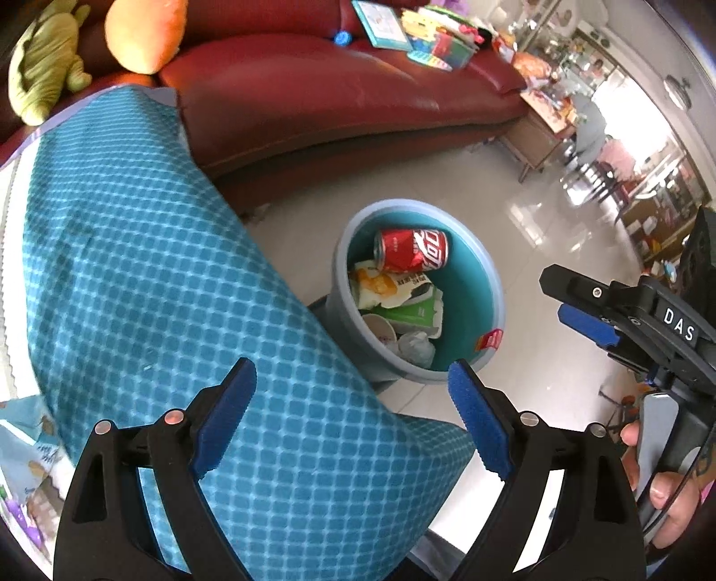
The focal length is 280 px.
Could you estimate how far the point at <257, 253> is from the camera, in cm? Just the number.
19.8
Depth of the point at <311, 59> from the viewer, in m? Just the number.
0.500
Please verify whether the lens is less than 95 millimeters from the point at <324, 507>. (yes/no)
no
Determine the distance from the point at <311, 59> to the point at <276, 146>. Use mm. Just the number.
301
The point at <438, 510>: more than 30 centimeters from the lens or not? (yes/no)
no
